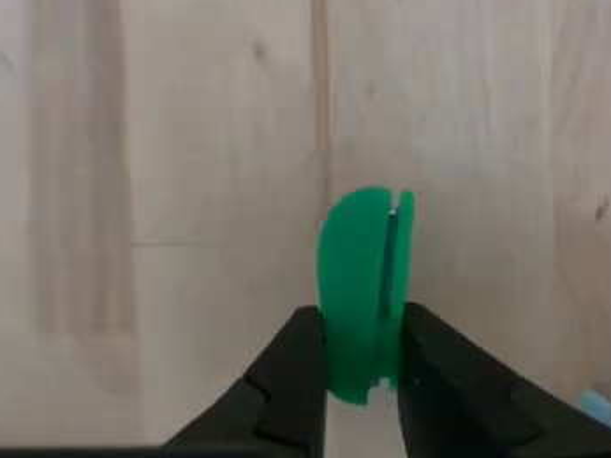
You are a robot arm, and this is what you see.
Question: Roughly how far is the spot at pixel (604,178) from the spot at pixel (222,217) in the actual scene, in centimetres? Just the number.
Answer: 8.3

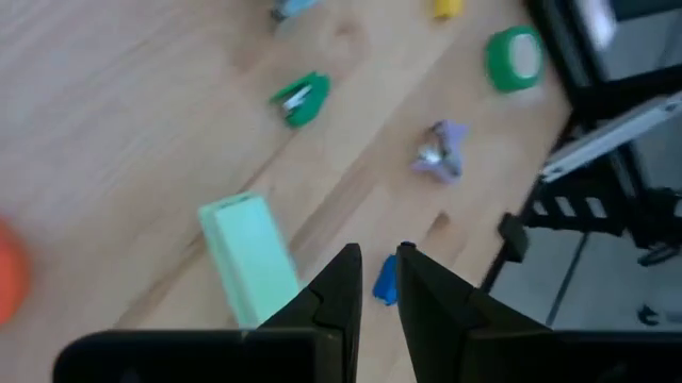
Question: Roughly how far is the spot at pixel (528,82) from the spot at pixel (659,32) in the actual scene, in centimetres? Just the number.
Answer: 292.8

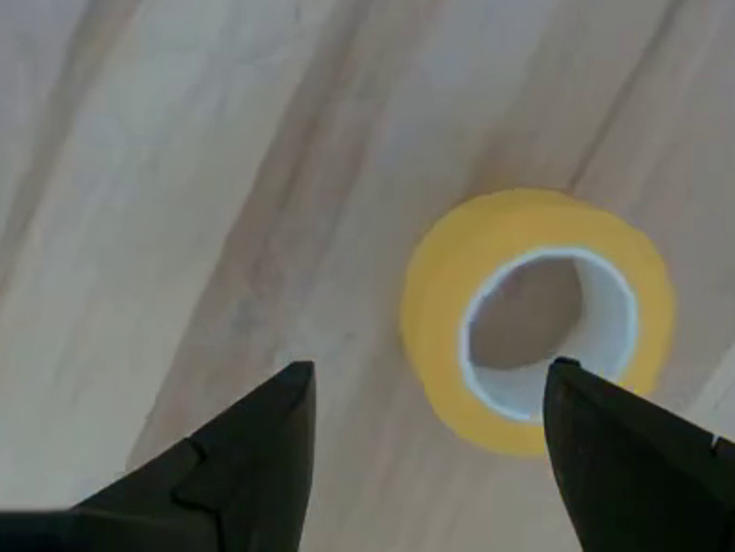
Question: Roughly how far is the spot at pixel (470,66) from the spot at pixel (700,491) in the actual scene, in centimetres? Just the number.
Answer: 10.6

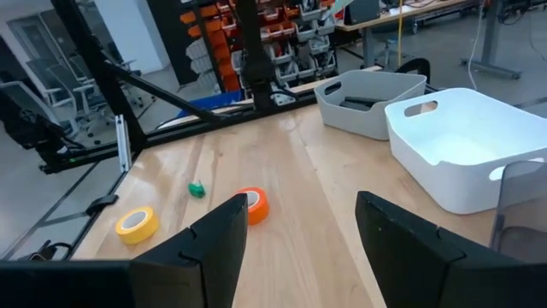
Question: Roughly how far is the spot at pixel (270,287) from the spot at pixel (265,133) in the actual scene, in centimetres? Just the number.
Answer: 41.0

